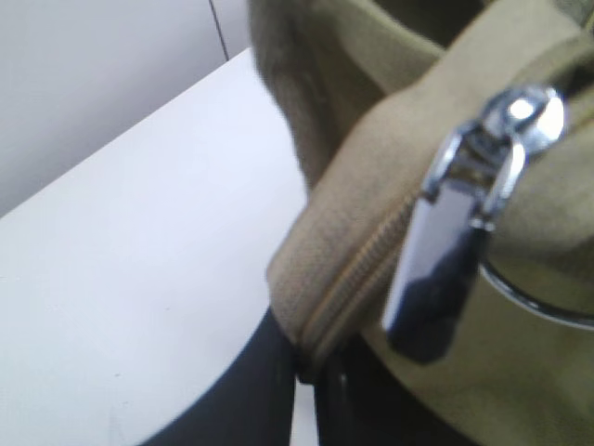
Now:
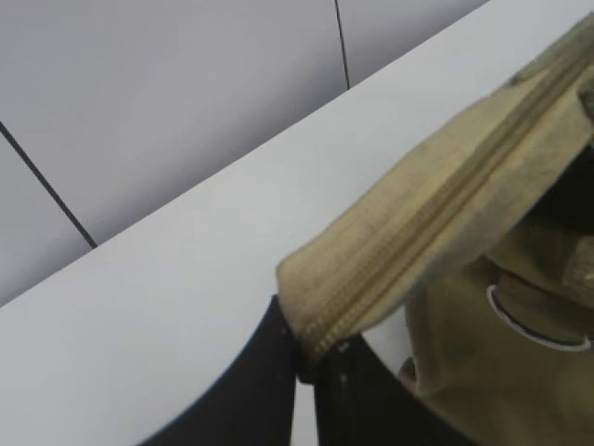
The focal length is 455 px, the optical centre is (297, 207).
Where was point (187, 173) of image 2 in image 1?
[21, 180]
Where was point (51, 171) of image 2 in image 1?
out of view
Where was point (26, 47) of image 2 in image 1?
out of view
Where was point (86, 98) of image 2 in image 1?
out of view
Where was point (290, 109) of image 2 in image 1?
[156, 92]
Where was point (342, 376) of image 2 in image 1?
on the gripper
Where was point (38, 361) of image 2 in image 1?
out of view
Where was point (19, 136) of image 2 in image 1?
out of view
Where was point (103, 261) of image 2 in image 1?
out of view
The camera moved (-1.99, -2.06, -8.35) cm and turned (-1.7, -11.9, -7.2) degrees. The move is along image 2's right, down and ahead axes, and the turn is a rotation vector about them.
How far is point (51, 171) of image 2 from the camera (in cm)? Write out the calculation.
In image 1: out of view, so can't triangulate
Depth ~ 41.2 cm
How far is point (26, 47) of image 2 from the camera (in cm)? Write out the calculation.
In image 1: out of view, so can't triangulate
Depth ~ 35.7 cm
